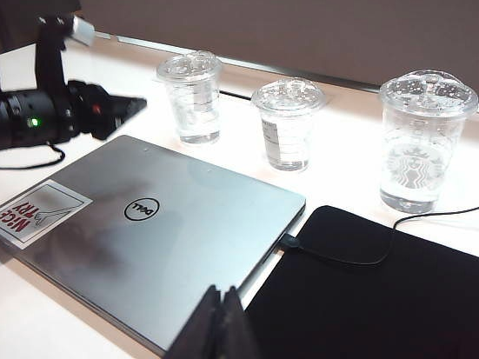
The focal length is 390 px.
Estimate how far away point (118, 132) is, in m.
0.67
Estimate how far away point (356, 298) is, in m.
0.37
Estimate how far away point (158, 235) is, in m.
0.43
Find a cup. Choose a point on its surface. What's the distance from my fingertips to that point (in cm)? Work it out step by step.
Where the fingertips would meet: pixel (224, 303), depth ≈ 9.6 cm
Cup: pixel (189, 98), depth ≈ 56.6 cm
Forward = object depth − fingertip depth = 56.6 − 9.6 = 47.0 cm
Right of the fingertips ≈ -9.5 cm
Down from the fingertips ≈ -11.0 cm
Distance = √(forward² + right² + down²) = √(47.0² + (-9.5)² + (-11.0)²) = 49.2 cm
